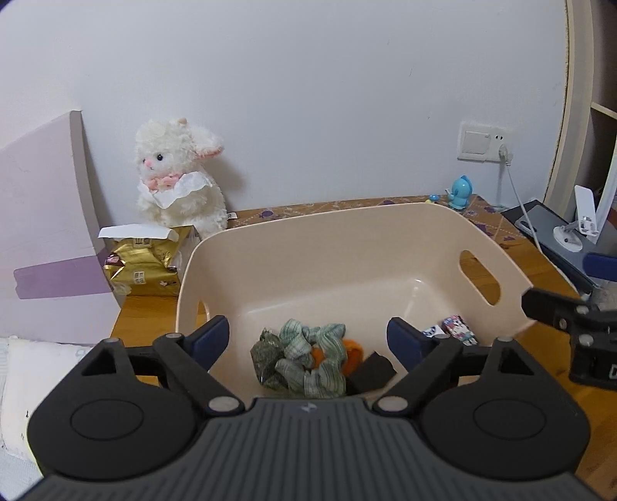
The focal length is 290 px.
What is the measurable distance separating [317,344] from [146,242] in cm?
29.1

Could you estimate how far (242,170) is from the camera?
0.536 meters

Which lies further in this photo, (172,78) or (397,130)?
(397,130)

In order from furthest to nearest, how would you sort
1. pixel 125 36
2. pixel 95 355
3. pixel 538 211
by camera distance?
pixel 538 211
pixel 125 36
pixel 95 355

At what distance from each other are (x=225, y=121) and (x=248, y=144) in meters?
0.063

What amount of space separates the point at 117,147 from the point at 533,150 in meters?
1.003

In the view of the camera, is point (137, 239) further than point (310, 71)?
No

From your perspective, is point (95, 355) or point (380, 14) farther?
point (380, 14)

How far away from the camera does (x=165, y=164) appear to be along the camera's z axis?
393 mm

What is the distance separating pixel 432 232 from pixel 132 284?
0.423 m

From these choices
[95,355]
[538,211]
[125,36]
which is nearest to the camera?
[95,355]

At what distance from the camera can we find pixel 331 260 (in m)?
0.345

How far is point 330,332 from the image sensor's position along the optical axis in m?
0.258

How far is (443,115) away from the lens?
0.511m

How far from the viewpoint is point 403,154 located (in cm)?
55.7

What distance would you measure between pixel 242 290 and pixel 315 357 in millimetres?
132

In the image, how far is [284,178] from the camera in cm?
55.9

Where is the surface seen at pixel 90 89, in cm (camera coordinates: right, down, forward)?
(-42.5, -31.5, 36.8)

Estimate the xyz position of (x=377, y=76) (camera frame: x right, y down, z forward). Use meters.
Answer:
(0.127, -0.326, 0.456)

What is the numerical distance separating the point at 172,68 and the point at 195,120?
0.372 ft

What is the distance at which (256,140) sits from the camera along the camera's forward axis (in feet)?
1.656

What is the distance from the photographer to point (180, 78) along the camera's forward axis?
1.339ft

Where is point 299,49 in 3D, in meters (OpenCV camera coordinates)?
(-0.017, -0.352, 0.413)
